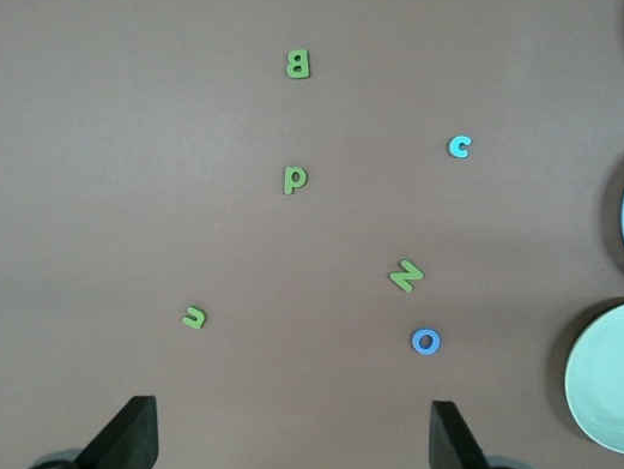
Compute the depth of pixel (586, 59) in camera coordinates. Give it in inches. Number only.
20.8
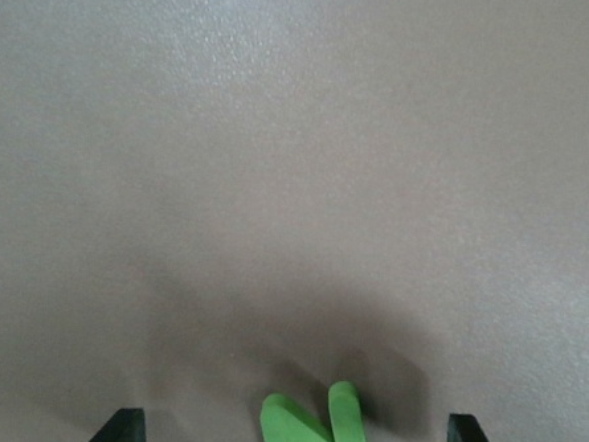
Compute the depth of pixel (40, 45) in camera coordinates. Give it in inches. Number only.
5.9
